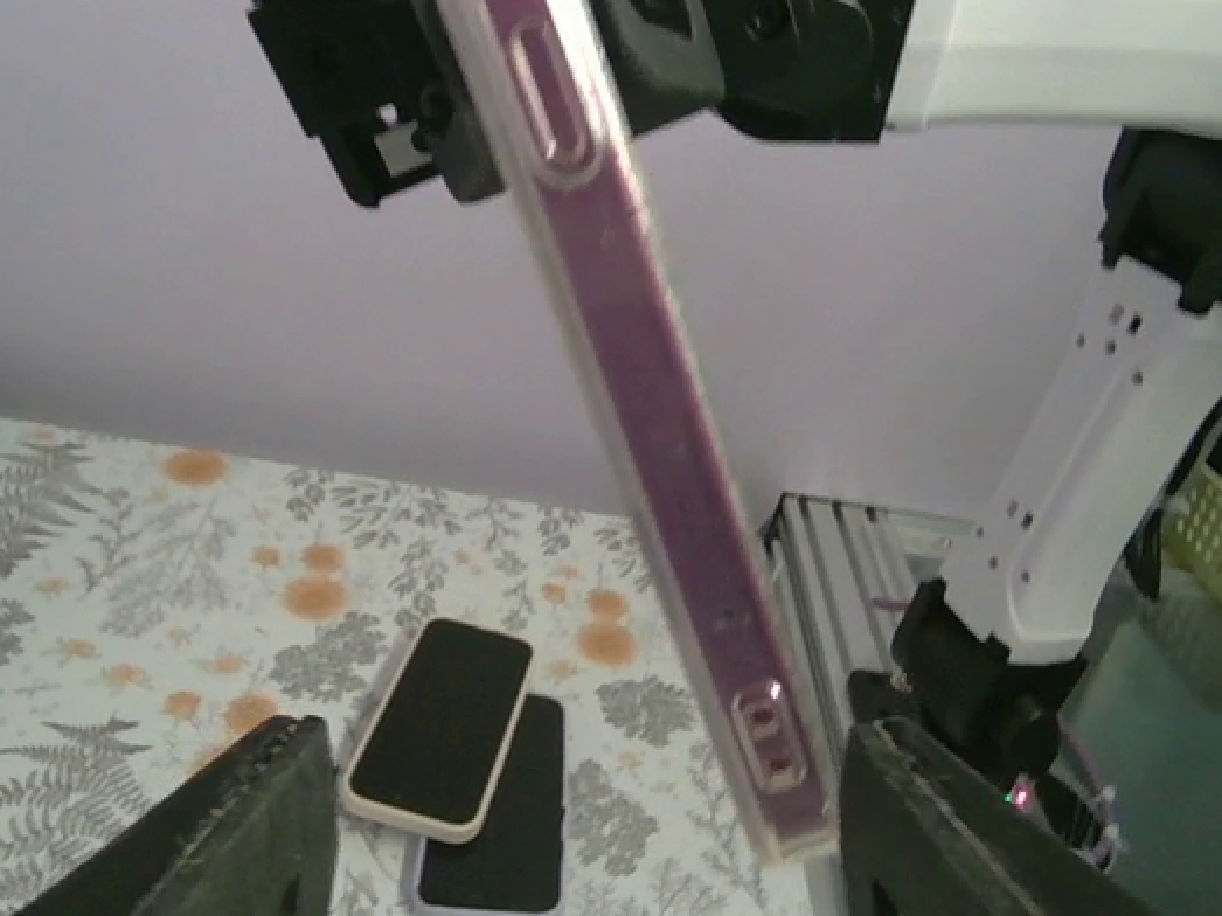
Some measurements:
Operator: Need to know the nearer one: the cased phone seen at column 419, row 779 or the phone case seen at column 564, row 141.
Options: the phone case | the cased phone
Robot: the phone case
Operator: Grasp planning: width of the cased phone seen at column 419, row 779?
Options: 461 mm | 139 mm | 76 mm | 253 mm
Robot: 76 mm
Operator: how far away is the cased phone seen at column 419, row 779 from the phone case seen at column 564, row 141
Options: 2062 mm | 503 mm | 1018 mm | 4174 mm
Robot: 503 mm
